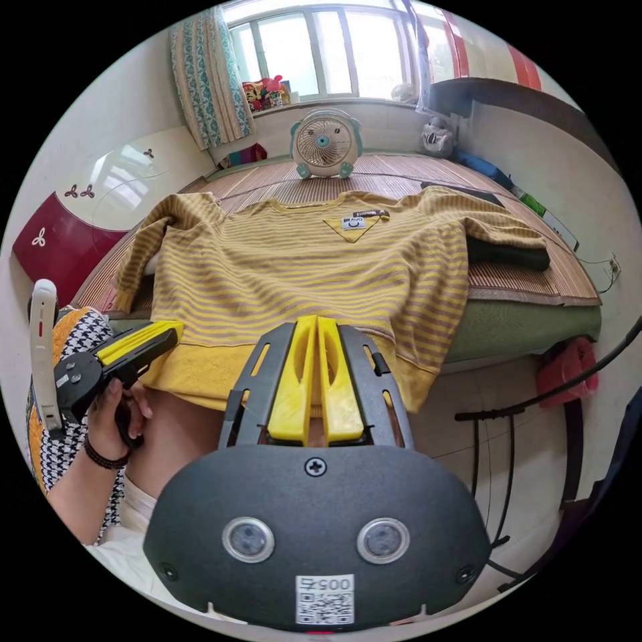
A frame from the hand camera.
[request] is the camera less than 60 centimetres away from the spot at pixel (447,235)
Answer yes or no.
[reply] yes
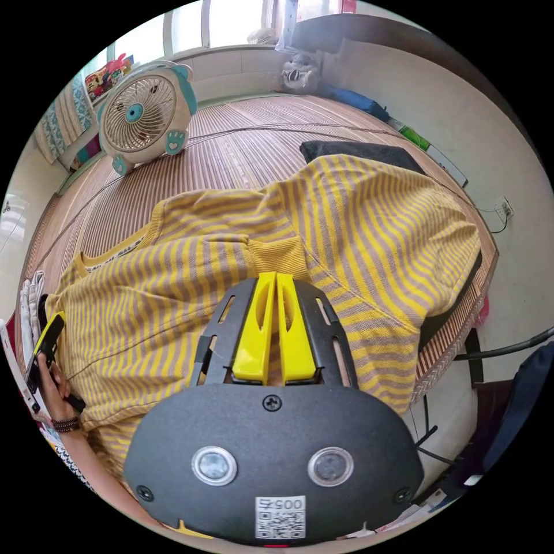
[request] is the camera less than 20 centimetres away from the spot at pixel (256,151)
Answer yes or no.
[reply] no
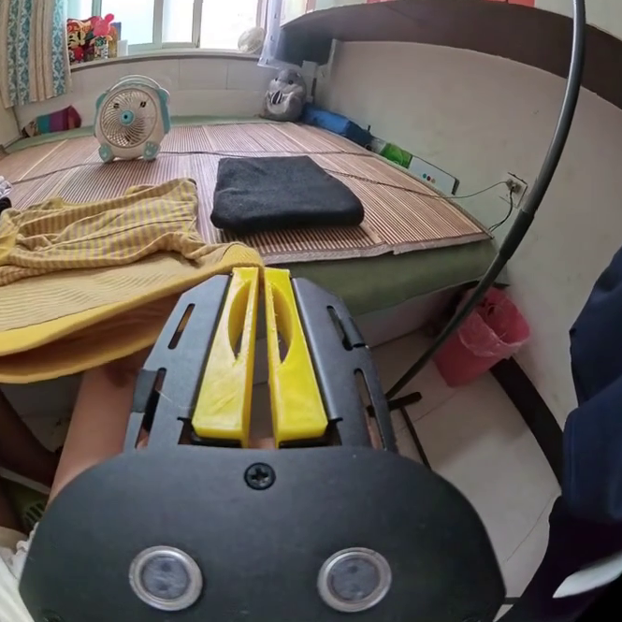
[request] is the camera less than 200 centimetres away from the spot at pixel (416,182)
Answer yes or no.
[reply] yes
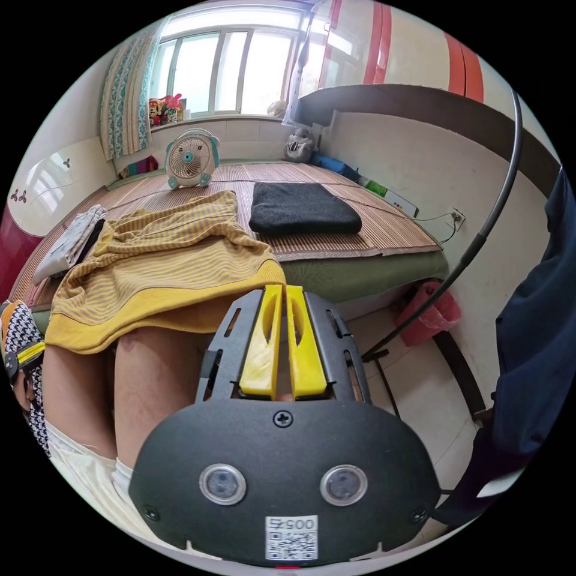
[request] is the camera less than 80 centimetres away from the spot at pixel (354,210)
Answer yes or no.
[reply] yes
